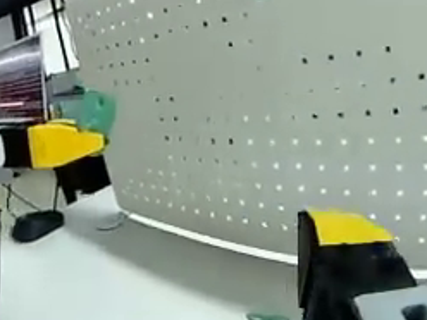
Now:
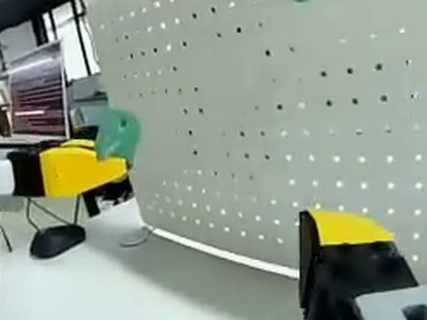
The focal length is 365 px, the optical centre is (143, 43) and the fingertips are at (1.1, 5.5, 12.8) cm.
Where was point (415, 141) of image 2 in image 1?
[374, 127]
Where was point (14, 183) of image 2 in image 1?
[4, 155]
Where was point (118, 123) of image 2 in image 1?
[96, 102]
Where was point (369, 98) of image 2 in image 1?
[328, 87]
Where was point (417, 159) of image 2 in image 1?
[374, 143]
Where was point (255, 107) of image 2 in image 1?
[221, 95]
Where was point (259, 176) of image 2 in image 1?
[224, 160]
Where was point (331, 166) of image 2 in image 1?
[292, 149]
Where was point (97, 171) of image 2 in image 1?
[78, 144]
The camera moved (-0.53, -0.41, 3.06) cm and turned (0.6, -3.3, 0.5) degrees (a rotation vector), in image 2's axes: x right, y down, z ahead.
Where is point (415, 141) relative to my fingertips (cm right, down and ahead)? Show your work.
In image 1: (374, 127)
Lens distortion: too large to triangulate
Estimated depth: about 21.6 cm
Right of the camera: about 21.0 cm
Down from the camera: about 7.6 cm
From the fingertips = (right, down, depth) - fingertips = (21.0, 7.6, 21.6) - (1.1, 5.5, 12.8) = (19.9, 2.1, 8.8) cm
Between the fingers? no
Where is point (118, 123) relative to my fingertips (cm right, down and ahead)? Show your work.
In image 1: (96, 102)
Lens distortion: small
With the camera's turn undone = (96, 102) rotated by (-0.6, 3.3, -0.5) degrees = (118, 106)
Shift in y = 106 - 123 = -17 px
Pixels from centre = 106 - 43 = 63 px
Depth = (focal length * move down - pixels from centre * move ahead) / shift = (365 * (-0.41) - 63 * 3.06) / (-17) = (-149.65 - 192.78) / (-17) = -342.43 / (-17) = 20.1 cm
Right of the camera = (x - centre x) * depth / focal length = (118 - 143) * 20.1 / 365 = -1.4 cm
Down from the camera = (y - centre y) * depth / focal length = (123 - 43) * 20.1 / 365 = 4.4 cm
From the fingertips = (right, down, depth) - fingertips = (-1.4, 4.4, 20.1) - (1.1, 5.5, 12.8) = (-2.5, -1.1, 7.3) cm
Between the fingers? no
